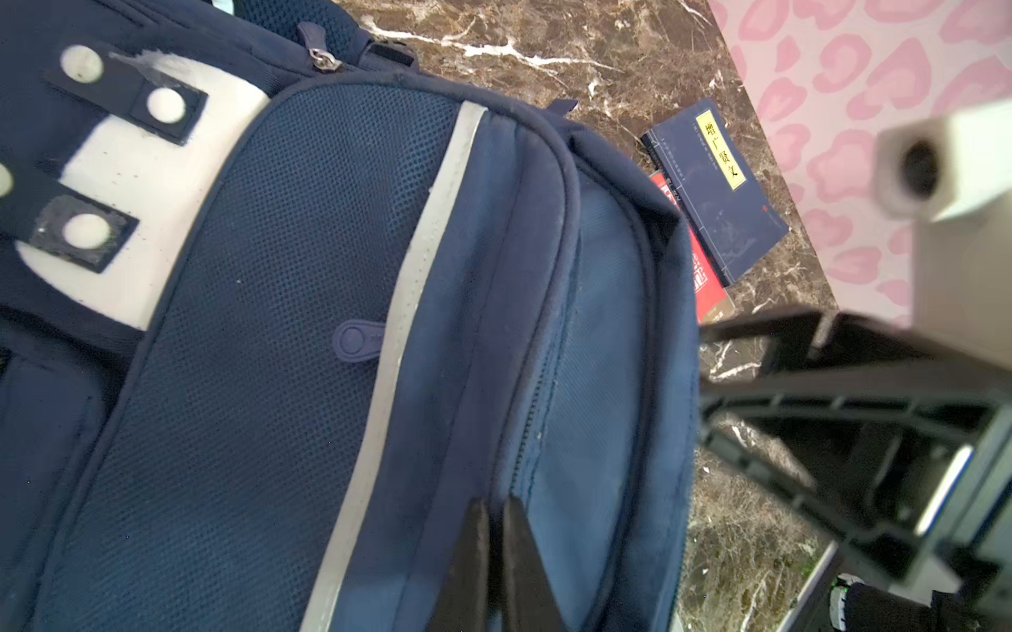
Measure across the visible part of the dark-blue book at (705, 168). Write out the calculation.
Physical size ≈ 18.6 cm
Edges: (675, 116), (758, 261)
Size in the image = √((758 − 675)² + (261 − 116)²) = 167 px
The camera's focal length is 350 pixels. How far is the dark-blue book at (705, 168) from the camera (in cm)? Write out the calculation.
Distance from the camera = focal length × physical size / size in the image = 350 × 18.6 / 167 = 39.0 cm
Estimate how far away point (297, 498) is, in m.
0.115
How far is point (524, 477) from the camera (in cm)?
8.9
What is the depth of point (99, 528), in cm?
11.8
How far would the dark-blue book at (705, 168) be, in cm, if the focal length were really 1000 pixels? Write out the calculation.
Distance from the camera = focal length × physical size / size in the image = 1000 × 18.6 / 167 = 111.4 cm
